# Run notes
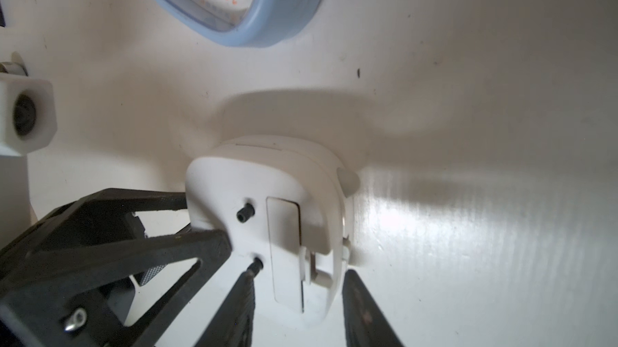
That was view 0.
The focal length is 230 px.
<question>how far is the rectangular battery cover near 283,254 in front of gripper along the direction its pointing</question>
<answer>About 0.015 m.</answer>
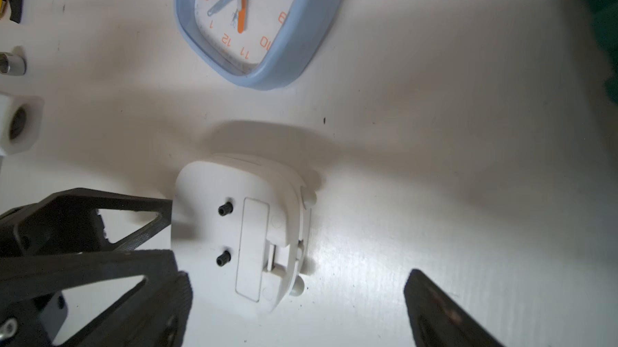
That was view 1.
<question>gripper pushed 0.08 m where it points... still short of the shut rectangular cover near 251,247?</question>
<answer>No.</answer>
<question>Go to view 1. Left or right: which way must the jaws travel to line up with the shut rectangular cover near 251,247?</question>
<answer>Left.</answer>
